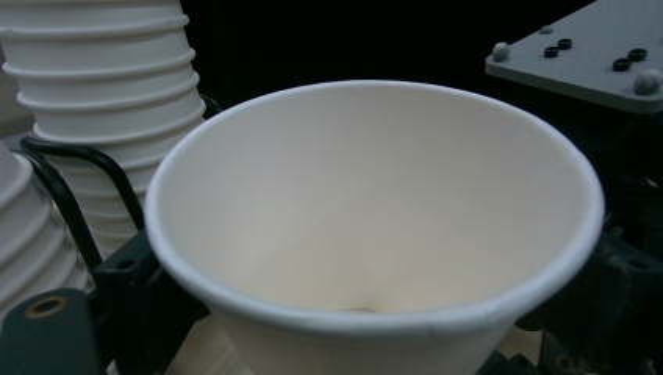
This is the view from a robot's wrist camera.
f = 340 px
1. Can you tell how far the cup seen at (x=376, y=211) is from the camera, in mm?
110 mm
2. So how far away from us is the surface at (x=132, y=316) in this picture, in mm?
64 mm
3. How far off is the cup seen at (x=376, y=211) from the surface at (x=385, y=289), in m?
0.031 m
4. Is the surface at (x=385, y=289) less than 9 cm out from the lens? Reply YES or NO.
NO
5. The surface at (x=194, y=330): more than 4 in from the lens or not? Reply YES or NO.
YES
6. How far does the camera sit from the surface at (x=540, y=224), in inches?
2.8 in
